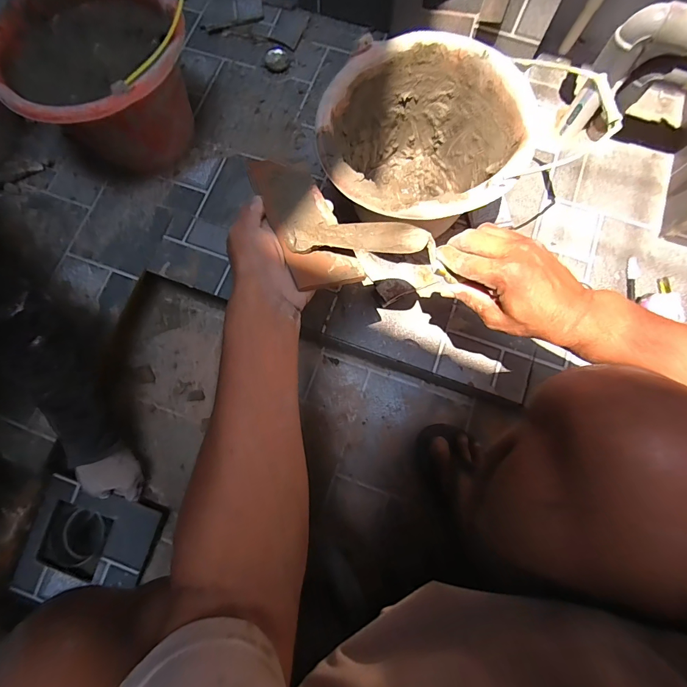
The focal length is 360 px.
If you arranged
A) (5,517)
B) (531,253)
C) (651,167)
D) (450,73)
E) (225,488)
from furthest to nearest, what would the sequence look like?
1. (651,167)
2. (5,517)
3. (450,73)
4. (531,253)
5. (225,488)

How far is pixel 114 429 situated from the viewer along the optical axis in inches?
22.06

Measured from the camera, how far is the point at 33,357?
45.7 cm

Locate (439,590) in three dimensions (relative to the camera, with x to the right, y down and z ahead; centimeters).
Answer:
(8.0, 20.5, 30.4)

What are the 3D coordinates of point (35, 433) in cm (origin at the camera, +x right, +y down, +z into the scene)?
(-50.8, 14.8, 57.8)

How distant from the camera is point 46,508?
0.622m

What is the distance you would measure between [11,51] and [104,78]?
0.432ft

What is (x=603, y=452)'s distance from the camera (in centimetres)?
25.1

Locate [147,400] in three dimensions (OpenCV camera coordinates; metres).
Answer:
(-0.372, 0.108, 0.669)

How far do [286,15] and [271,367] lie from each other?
0.836m

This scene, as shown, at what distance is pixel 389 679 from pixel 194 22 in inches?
43.33

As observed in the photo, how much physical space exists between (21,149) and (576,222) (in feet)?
3.602

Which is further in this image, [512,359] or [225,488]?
[512,359]

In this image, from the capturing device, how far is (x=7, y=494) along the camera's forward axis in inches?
23.19

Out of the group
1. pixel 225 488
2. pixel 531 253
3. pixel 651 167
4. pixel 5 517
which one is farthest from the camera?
pixel 651 167

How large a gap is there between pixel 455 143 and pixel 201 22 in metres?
0.624

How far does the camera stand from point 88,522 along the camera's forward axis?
0.694m

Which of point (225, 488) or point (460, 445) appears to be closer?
point (225, 488)

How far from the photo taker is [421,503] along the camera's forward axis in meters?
0.629

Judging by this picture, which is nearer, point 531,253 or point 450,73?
point 531,253

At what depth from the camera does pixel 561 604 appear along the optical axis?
271mm

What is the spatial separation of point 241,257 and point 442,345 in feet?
1.310

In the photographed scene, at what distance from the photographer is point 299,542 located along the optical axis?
11.61 inches
